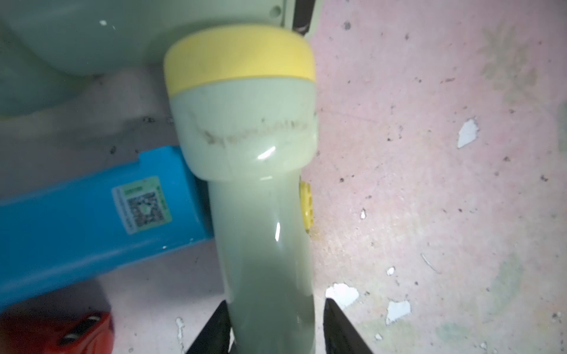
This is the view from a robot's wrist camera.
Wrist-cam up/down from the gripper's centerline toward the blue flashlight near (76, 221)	up
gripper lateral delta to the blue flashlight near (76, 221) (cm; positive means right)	-6.5
